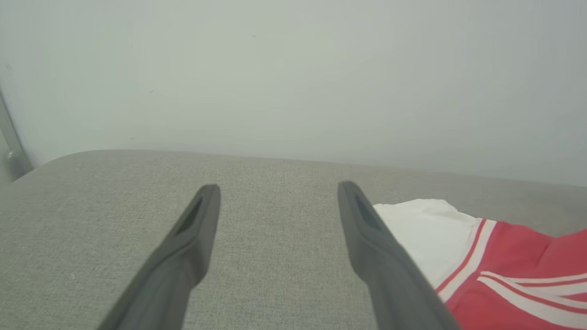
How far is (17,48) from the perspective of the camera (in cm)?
56.7

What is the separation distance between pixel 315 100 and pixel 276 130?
101 millimetres

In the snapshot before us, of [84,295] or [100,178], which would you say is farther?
[100,178]

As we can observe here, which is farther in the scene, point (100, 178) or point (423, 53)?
point (423, 53)

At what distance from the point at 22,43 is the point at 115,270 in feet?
1.961

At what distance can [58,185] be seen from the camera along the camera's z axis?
0.362 metres

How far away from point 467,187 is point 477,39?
0.297 m

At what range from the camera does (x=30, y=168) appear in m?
0.700

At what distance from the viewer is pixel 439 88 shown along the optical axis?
57.4 cm

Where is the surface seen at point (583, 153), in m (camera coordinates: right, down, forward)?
(0.634, -0.026, 0.625)

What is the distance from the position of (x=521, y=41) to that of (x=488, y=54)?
0.059 meters

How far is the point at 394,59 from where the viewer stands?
1.815ft

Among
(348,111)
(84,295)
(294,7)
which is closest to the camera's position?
(84,295)

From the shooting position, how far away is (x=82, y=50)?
566mm

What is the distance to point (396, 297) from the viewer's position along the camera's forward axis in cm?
6.4

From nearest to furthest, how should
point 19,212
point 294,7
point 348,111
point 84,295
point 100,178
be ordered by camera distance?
point 84,295, point 19,212, point 100,178, point 294,7, point 348,111

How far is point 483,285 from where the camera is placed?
225 mm

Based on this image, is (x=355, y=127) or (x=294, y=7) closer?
(x=294, y=7)

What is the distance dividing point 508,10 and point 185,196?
24.13 inches

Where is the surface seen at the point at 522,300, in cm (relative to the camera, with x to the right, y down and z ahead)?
(16.6, 9.9, 20.7)

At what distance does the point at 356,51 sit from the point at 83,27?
0.512 meters

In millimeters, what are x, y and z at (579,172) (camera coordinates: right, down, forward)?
(647, 17, 647)

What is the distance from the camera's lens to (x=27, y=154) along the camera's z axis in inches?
27.06
